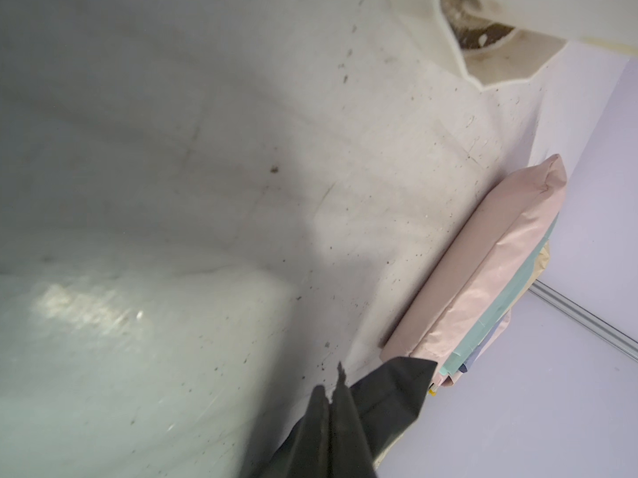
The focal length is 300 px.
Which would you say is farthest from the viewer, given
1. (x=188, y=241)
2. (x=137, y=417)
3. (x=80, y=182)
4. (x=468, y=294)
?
(x=468, y=294)

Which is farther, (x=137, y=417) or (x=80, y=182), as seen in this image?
(x=137, y=417)

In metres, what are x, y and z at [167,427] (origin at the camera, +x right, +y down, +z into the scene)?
(-0.054, 0.064, 0.111)

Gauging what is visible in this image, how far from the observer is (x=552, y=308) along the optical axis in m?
0.80

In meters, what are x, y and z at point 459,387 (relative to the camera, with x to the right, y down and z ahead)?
(0.391, 0.387, 0.813)

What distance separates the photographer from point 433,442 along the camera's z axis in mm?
792

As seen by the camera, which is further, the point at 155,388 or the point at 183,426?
the point at 183,426

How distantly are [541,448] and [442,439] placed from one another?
230 mm

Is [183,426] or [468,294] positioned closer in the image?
[183,426]

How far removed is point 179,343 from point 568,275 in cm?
90.3

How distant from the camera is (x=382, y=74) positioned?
0.292 ft

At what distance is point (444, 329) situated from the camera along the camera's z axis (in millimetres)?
201

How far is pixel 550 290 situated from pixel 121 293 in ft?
3.33

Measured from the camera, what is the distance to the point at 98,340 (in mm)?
76

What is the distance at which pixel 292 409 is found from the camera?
0.598ft

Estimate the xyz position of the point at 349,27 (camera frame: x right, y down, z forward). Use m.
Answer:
(0.008, -0.050, 0.074)

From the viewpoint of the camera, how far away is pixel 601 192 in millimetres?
472

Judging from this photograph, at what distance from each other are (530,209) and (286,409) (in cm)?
18.9

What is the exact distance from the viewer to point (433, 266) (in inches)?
8.73

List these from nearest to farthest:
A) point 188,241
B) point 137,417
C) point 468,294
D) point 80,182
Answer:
point 80,182
point 188,241
point 137,417
point 468,294

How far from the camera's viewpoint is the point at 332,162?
0.313ft

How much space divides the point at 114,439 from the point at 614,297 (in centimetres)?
91.4

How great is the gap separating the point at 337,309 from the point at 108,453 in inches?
3.86
